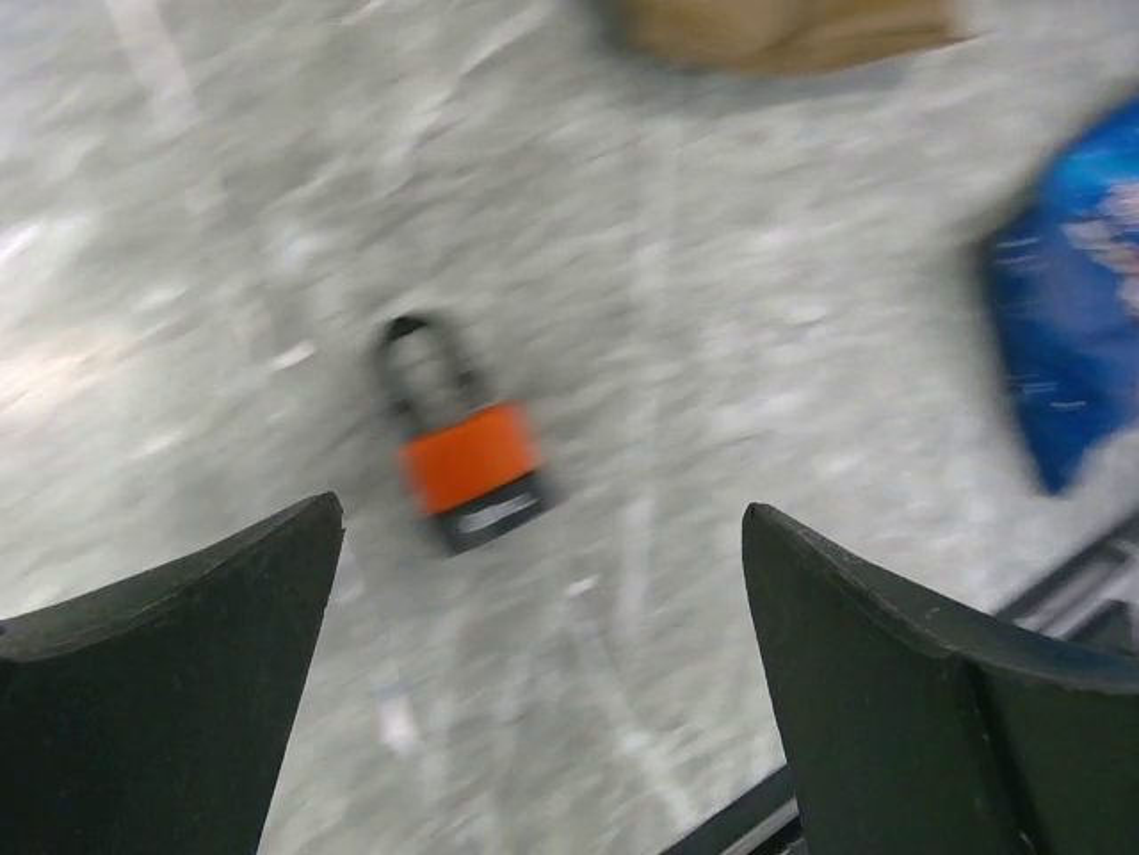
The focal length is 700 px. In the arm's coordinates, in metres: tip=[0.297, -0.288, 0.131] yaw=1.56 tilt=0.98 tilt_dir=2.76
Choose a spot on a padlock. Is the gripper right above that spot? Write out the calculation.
Padlock: pixel (476, 481)
Spot straight below the gripper: (413, 484)
Offset right in the image ≈ 0.020 m
Offset up in the image ≈ 0.001 m
Image right, in the arm's axes = (cos(yaw), sin(yaw)) = (cos(1.56), sin(1.56)) = (0.011, 1.000)
Image up, in the arm's axes = (-sin(yaw), cos(yaw)) = (-1.000, 0.011)
Move = offset right × image right + offset up × image up = 0.020 × (0.011, 1.000) + 0.001 × (-1.000, 0.011) = (-0.001, 0.020) m
Goal = tip + move = (0.297, -0.288) + (-0.001, 0.020) = (0.296, -0.268) m
Length of the move = √((-0.001)² + 0.020²) = 0.02002 m
Lined up (within 0.02 m)? 0.02002 ≥ 0.02, so no
